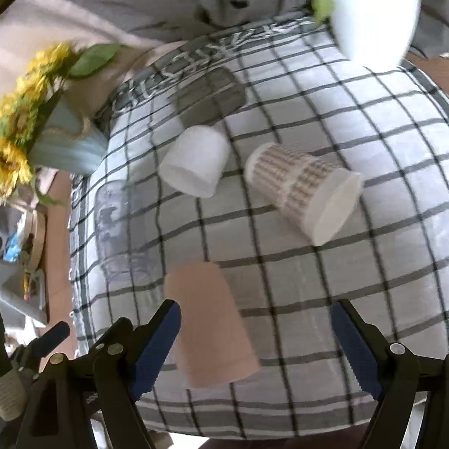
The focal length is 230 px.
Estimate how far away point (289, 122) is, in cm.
25.5
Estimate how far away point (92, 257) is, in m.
0.31
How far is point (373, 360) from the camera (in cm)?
6.5
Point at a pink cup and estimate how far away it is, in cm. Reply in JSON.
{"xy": [212, 326], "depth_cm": 17.3}
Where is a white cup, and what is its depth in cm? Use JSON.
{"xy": [195, 162], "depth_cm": 20.8}
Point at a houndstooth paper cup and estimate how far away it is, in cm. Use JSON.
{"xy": [304, 186], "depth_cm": 16.6}
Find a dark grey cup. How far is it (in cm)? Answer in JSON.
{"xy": [210, 95], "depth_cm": 24.8}
